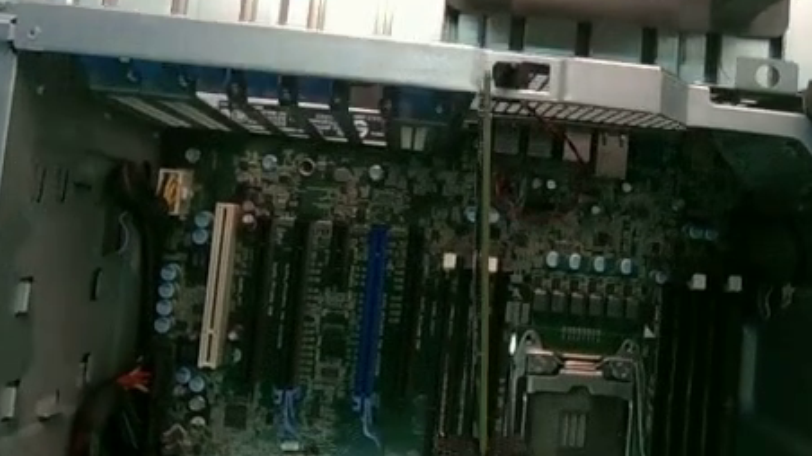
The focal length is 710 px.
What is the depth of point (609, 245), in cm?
39.7
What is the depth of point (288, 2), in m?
0.411
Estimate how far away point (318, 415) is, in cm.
38.0
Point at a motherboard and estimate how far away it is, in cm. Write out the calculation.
Position in the image: (318, 340)
Edge pixels: (151, 356), (657, 337)
Size in the image = √((657 - 151)² + (356 - 337)²) = 506 px
Actual size ≈ 27.5 cm
Distance = focal length · actual size / size in the image = 710 · 27.5 / 506 = 38.6 cm
